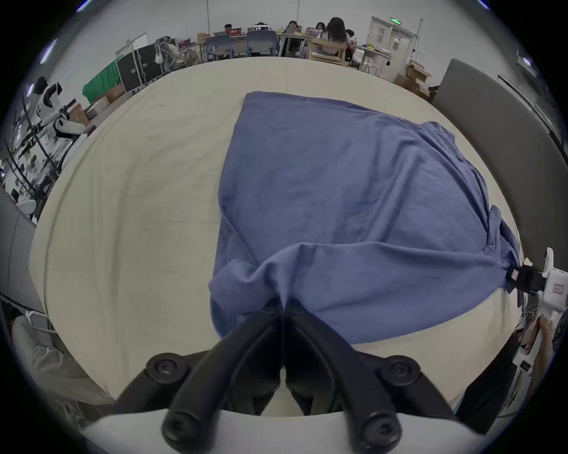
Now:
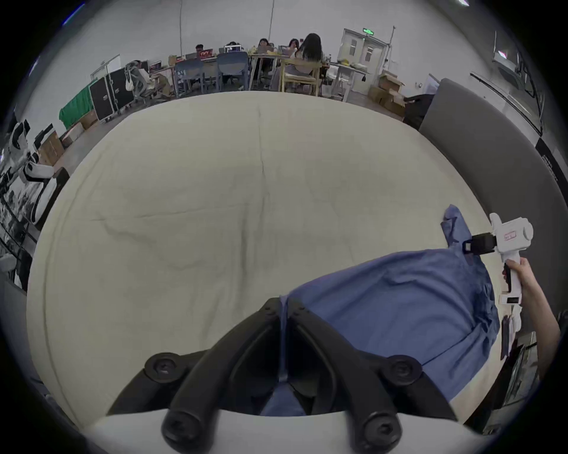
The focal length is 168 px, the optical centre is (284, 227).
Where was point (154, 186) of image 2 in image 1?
[211, 88]
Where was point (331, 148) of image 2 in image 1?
[341, 84]
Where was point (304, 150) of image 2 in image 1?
[320, 81]
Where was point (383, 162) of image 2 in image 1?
[383, 98]
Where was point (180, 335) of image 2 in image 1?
[220, 126]
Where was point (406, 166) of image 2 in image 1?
[405, 106]
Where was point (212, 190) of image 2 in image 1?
[255, 87]
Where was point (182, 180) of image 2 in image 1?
[233, 85]
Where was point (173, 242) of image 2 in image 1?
[227, 100]
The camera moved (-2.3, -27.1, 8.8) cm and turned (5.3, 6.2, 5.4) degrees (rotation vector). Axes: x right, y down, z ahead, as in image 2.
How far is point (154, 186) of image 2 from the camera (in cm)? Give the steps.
In image 1: (211, 88)
Lens distortion: too large to triangulate
Estimated depth: about 27.4 cm
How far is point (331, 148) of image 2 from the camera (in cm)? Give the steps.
In image 1: (341, 84)
Lens distortion: too large to triangulate
Estimated depth: about 40.7 cm
